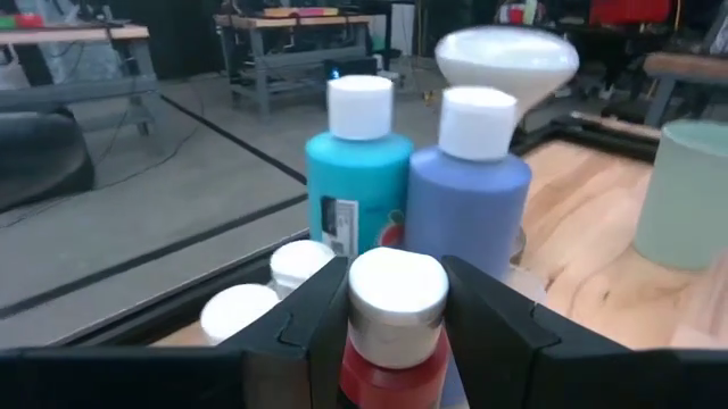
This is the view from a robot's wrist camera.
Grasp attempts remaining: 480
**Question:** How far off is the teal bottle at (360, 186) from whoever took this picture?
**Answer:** about 15cm

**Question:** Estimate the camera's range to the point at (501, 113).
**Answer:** about 13cm

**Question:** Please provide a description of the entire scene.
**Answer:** A dark gripper is positioned around the white cap of a red bottle, with a teal bottle and a blue-violet bottle standing just behind it. Other white-topped items and a pale green container are nearby on a light wooden surface. In the background, there are workbenches on a grey floor.

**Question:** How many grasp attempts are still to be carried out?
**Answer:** 480 grasp attempts

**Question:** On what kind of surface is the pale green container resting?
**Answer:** It is resting on a light-coloured wooden surface.

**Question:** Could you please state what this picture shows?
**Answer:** The picture shows a dark gripper at the white cap of a bottle, among other colourful capped bottles on a wooden tabletop in a workshop-like room.

